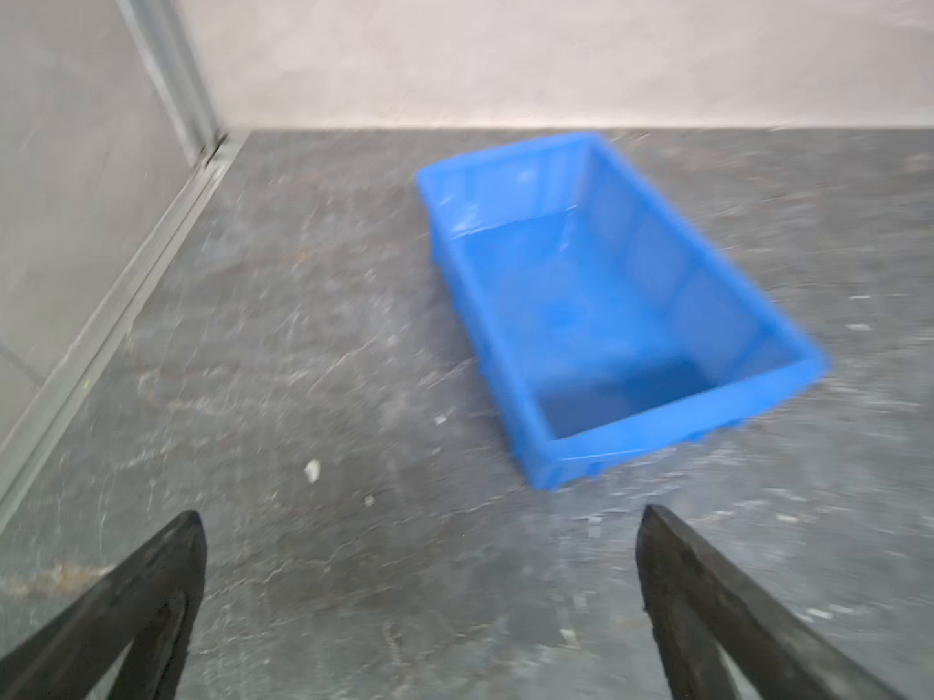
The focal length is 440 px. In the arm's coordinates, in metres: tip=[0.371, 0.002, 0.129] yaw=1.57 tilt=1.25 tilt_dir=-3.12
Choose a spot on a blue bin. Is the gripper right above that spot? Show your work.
Blue bin: at (636, 349)
Going straight down, the gripper lands at: (435, 652)
Gap right in the image ~ 0.126 m
Gap up in the image ~ 0.132 m
Image right, in the arm's axes = (cos(yaw), sin(yaw)) = (cos(1.57), sin(1.57)) = (0.001, 1.000)
Image up, in the arm's axes = (-sin(yaw), cos(yaw)) = (-1.000, 0.001)
Move = gap right * image right + gap up * image up = 0.126 * (0.001, 1.000) + 0.132 * (-1.000, 0.001) = (-0.132, 0.126) m
New position = tip + move = (0.371, 0.002) + (-0.132, 0.126) = (0.239, 0.128) m
Length of the move = sqrt((-0.132)**2 + 0.126**2) = 0.182 m
Lined up (within 0.02 m)? 0.182 >= 0.02, so no
